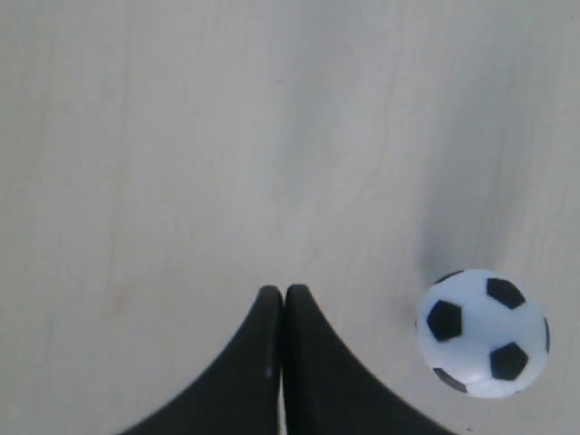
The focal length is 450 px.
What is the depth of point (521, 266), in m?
0.150
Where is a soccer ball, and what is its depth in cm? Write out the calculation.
Position in the image: (482, 333)
Edges: (441, 379), (521, 290)
Span in pixels = √((521 - 441)² + (379 - 290)²) = 120 px
Real span ≈ 3.1 cm
Depth = focal length × real span / span in pixels = 450 × 3.1 / 120 = 11.6 cm
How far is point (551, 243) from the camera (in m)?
0.151
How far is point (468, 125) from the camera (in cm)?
14.3
